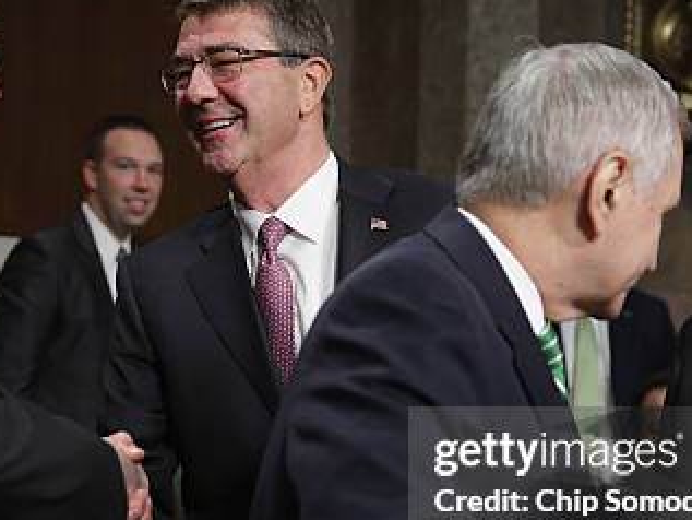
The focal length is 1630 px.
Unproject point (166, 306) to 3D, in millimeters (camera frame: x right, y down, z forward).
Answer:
(-287, 75, 2610)

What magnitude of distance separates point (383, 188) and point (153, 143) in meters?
2.79

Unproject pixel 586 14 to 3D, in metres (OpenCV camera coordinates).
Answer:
(0.81, -0.83, 5.60)

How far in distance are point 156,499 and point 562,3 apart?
332cm

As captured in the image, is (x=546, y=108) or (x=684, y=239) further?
(x=684, y=239)

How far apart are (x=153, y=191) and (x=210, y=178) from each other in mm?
1301

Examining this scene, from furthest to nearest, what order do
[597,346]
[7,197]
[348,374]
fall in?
[7,197]
[597,346]
[348,374]

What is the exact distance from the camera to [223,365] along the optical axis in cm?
255

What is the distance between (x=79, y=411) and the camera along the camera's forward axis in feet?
16.1

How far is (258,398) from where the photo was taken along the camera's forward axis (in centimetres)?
252

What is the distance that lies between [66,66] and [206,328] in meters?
3.81

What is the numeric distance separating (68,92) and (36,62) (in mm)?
172

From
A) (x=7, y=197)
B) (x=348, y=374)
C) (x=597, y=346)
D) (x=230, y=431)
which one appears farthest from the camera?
(x=7, y=197)

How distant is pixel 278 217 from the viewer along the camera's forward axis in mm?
2616

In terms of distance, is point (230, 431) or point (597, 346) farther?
point (597, 346)

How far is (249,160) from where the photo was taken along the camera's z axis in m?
2.62

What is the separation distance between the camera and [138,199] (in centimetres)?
526

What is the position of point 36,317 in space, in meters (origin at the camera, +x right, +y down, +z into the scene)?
(-0.93, 0.17, 4.88)

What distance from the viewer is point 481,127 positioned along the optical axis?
1.77 meters

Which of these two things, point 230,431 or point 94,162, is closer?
point 230,431

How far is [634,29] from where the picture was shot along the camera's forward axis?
563cm

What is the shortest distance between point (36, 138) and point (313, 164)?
3638 millimetres

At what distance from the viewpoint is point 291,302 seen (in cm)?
260
